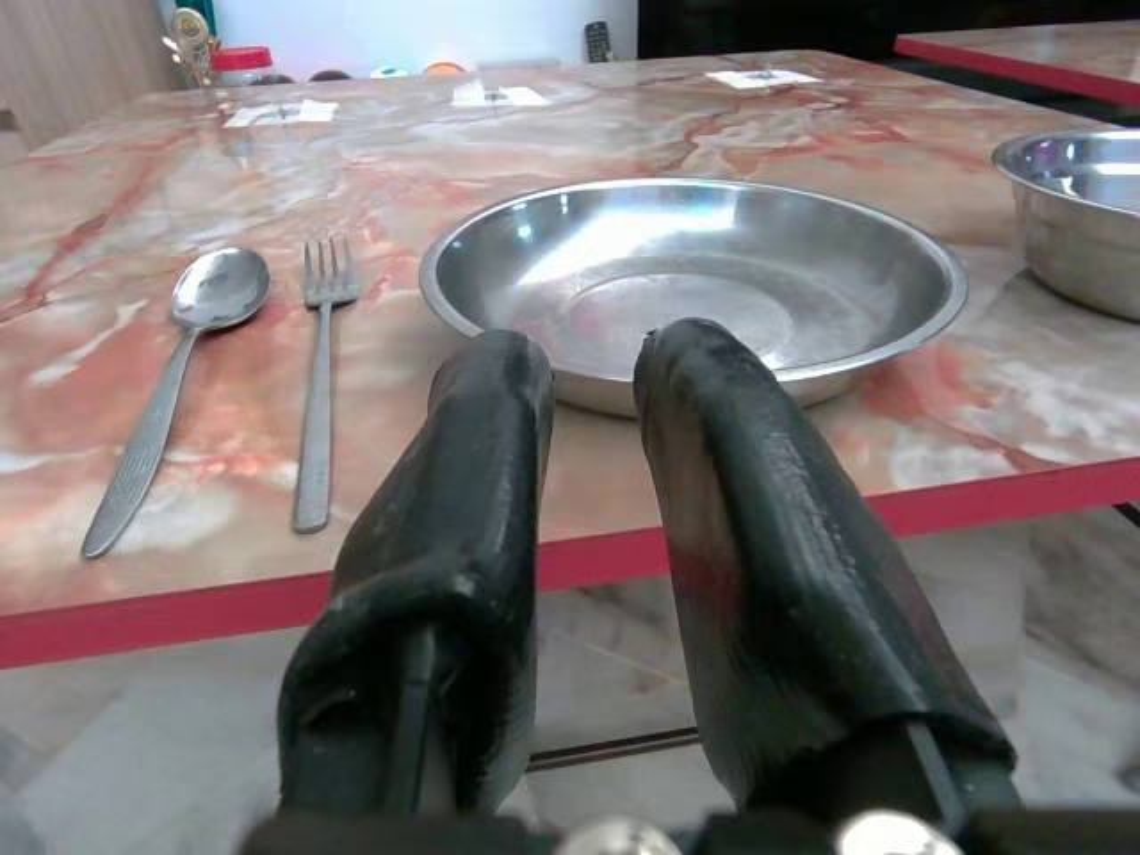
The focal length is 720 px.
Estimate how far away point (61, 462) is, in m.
0.22
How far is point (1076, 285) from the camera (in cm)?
28.6
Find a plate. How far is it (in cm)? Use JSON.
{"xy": [693, 278], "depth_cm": 30.2}
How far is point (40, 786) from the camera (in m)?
0.91
